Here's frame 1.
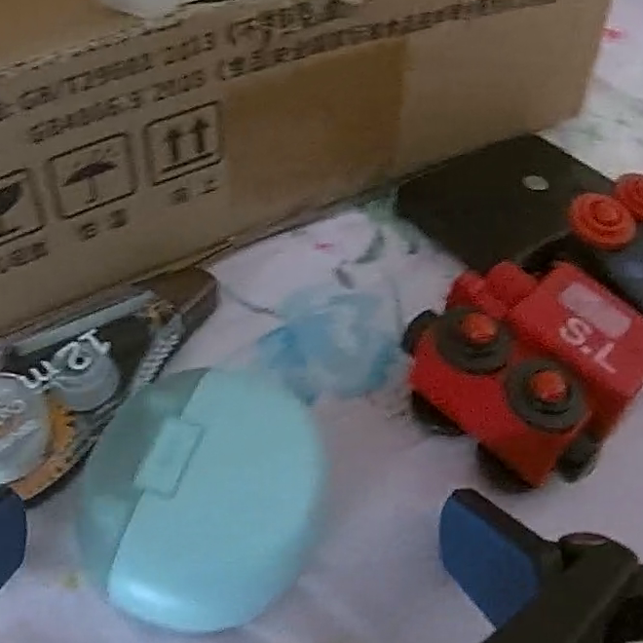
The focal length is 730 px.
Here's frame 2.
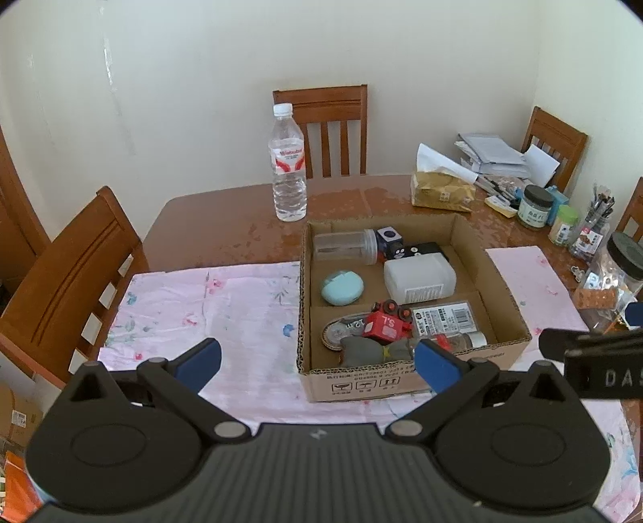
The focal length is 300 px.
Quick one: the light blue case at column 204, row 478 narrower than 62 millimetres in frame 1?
yes
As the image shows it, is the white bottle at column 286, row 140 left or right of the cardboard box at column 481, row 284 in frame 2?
left
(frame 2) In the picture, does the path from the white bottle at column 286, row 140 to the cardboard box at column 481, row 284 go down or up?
down
